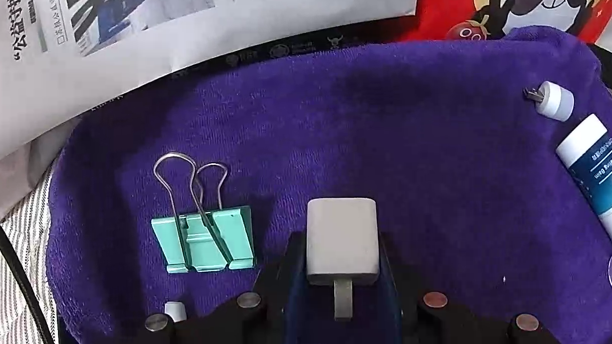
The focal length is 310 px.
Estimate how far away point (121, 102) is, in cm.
12.3
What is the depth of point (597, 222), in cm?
13.4
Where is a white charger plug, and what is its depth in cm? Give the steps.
Location: (341, 226)
Opposite edges: (306, 259), (378, 258)
Size in pixels = √((378 - 306)² + (259 - 258)²) = 72 px
True size ≈ 2.5 cm
Depth = focal length × true size / size in pixels = 310 × 2.5 / 72 = 10.8 cm
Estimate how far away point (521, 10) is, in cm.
15.4
